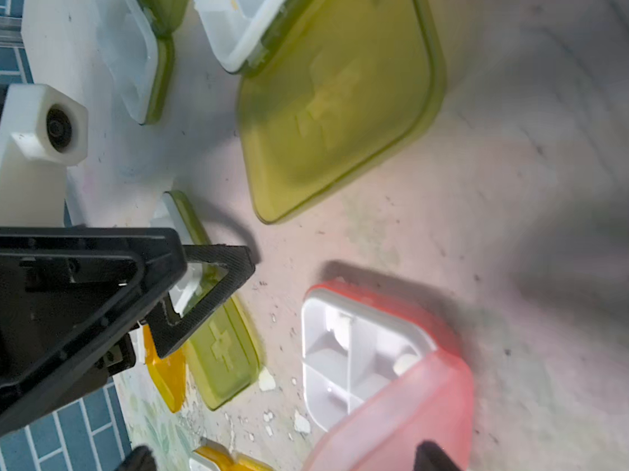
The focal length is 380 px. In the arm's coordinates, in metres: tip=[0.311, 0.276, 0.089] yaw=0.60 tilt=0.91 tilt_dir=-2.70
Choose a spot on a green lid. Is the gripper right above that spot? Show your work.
Green lid: pixel (342, 93)
Spot straight below the gripper: (413, 361)
Gap right in the picture ~ -0.048 m
Gap up in the picture ~ 0.081 m
Picture right, in the arm's axes = (cos(yaw), sin(yaw)) = (cos(0.60), sin(0.60)) = (0.825, 0.565)
Picture up, in the arm's axes = (-sin(yaw), cos(yaw)) = (-0.565, 0.825)
Move = gap right * picture right + gap up * picture up = -0.048 * (0.825, 0.565) + 0.081 * (-0.565, 0.825) = (-0.085, 0.040) m
Goal = tip + move = (0.311, 0.276) + (-0.085, 0.040) = (0.226, 0.316) m
Distance to move = sqrt((-0.085)**2 + 0.040**2) = 0.094 m
Lined up (within 0.02 m)? 0.094 >= 0.02, so no
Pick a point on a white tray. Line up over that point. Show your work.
White tray: pixel (126, 39)
Spot straight below the gripper: (413, 361)
Gap right in the picture ~ -0.229 m
Gap up in the picture ~ 0.115 m
Picture right, in the arm's axes = (cos(yaw), sin(yaw)) = (cos(0.60), sin(0.60)) = (0.825, 0.565)
Picture up, in the arm's axes = (-sin(yaw), cos(yaw)) = (-0.565, 0.825)
Move = gap right * picture right + gap up * picture up = -0.229 * (0.825, 0.565) + 0.115 * (-0.565, 0.825) = (-0.254, -0.035) m
Goal = tip + move = (0.311, 0.276) + (-0.254, -0.035) = (0.057, 0.241) m
Distance to move = sqrt((-0.254)**2 + (-0.035)**2) = 0.256 m
Lined up before the move (within 0.02 m)? 0.256 >= 0.02, so no
